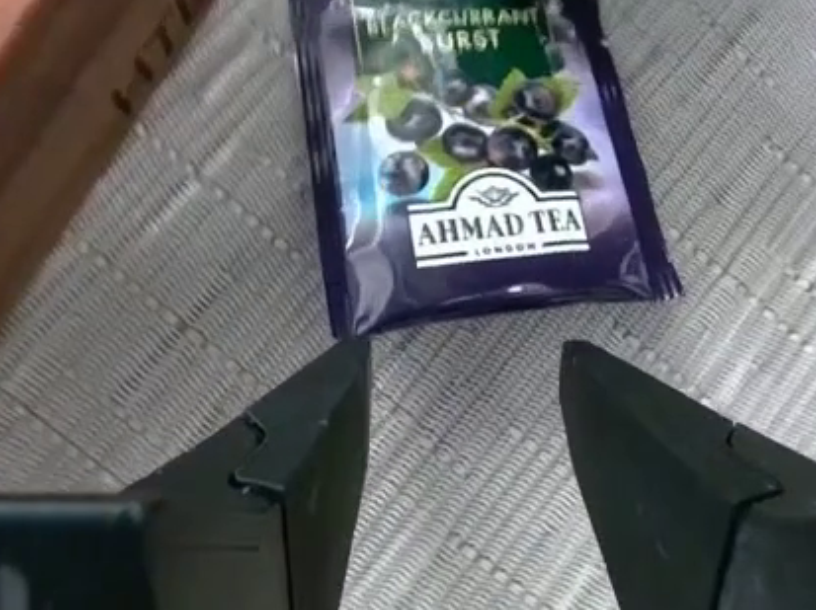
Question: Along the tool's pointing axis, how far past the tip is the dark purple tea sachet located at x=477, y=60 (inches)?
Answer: about 1.8 in

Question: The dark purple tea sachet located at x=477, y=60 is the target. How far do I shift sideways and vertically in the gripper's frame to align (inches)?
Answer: right 0.1 in; up 1.9 in

